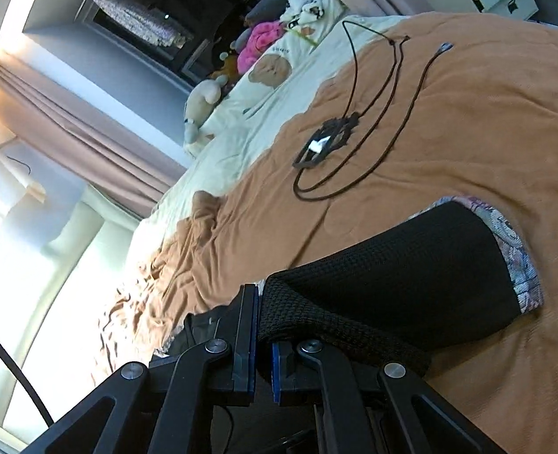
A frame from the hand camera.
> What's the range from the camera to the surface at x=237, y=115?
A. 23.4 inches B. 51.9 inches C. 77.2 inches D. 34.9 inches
B
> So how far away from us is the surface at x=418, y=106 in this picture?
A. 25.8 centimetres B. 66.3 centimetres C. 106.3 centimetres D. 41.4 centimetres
A
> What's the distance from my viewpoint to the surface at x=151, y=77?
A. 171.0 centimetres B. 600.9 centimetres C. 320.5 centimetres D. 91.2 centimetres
A
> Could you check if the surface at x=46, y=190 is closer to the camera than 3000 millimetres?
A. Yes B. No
A
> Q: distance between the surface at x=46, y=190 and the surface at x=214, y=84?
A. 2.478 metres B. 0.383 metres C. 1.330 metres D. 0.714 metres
C
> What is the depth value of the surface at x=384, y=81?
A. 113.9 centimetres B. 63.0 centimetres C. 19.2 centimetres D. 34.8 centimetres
D
